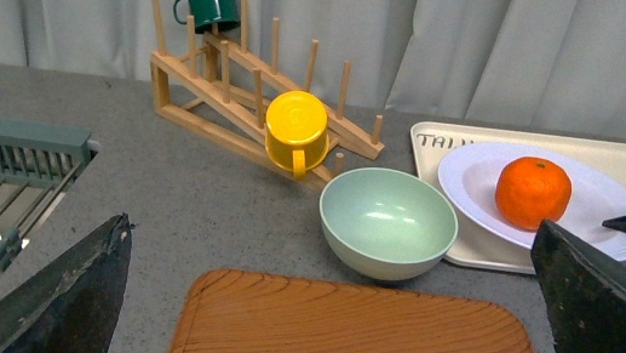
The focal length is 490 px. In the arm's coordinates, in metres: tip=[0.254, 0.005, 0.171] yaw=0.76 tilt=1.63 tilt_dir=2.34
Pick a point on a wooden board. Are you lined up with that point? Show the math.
Wooden board: pixel (274, 351)
Spot straight below the gripper: below the image
Gap right in the image ≈ -0.011 m
Gap up in the image ≈ 0.195 m
Image right, in the arm's axes = (cos(yaw), sin(yaw)) = (cos(0.76), sin(0.76)) = (0.725, 0.689)
Image up, in the arm's axes = (-sin(yaw), cos(yaw)) = (-0.689, 0.725)
Move = gap right · image right + gap up · image up = -0.011 · (0.725, 0.689) + 0.195 · (-0.689, 0.725) = (-0.142, 0.134) m
Target = tip + move = (0.254, 0.005) + (-0.142, 0.134) = (0.112, 0.139) m
Distance to move = √((-0.142)² + 0.134²) = 0.195 m
Lined up (within 0.02 m)? 0.195 ≥ 0.02, so no
